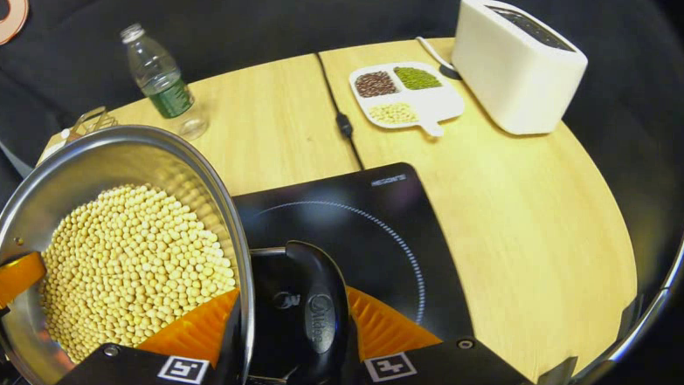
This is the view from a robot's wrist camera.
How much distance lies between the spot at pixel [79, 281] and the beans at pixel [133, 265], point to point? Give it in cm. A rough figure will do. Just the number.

6

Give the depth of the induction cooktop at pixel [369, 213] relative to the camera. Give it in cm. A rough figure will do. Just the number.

27

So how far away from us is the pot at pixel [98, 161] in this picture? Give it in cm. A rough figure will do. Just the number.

16

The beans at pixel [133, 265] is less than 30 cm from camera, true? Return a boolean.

True

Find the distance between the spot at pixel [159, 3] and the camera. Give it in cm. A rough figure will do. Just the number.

37

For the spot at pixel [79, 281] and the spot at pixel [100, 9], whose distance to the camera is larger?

spot at pixel [100, 9]

